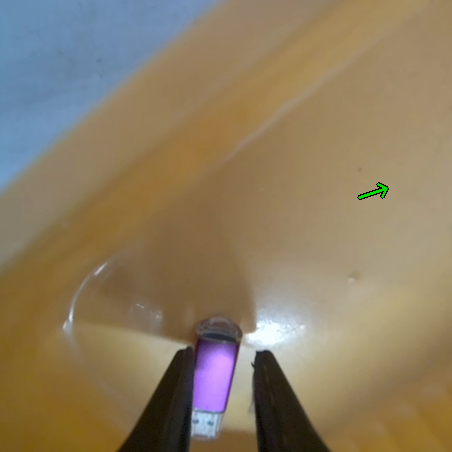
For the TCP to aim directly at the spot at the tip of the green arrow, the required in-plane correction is 0.057 m to the right and 0.053 m up.
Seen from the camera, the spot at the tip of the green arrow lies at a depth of 0.095 m.
